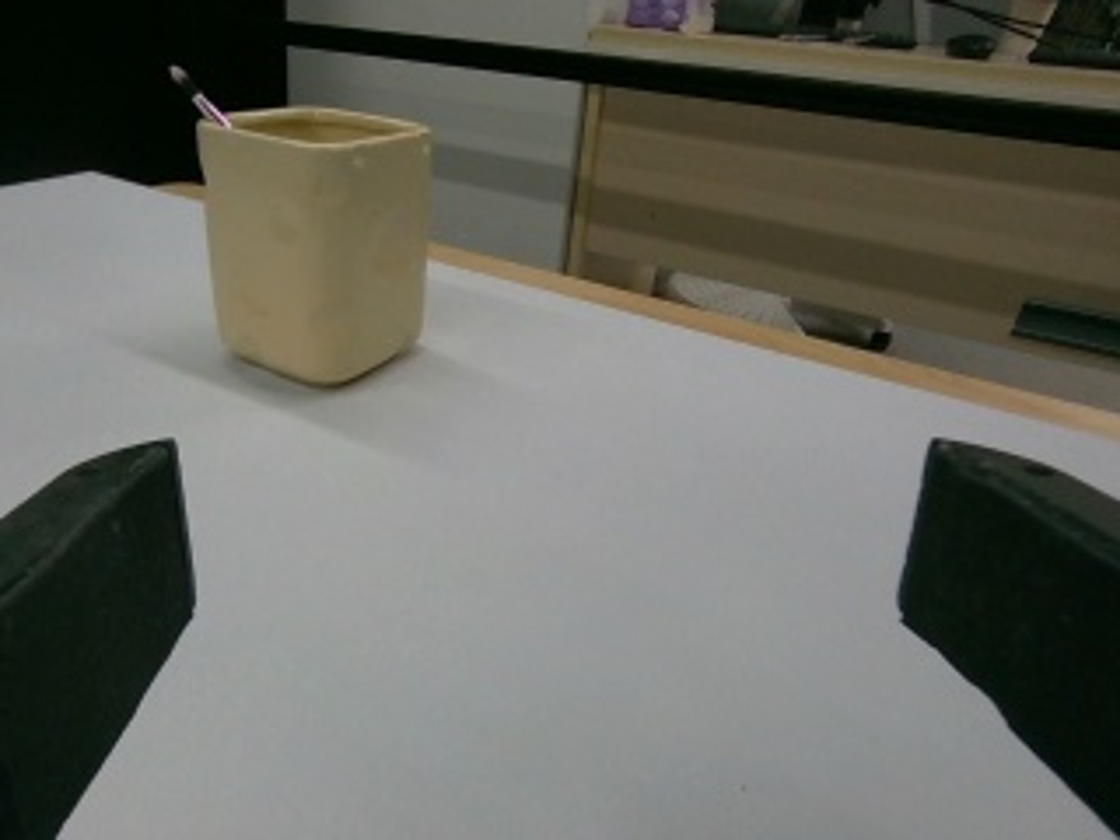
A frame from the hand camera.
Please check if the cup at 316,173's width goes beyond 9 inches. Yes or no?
no
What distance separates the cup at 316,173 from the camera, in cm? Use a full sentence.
Measured from the camera, the cup at 316,173 is 29.7 centimetres away.
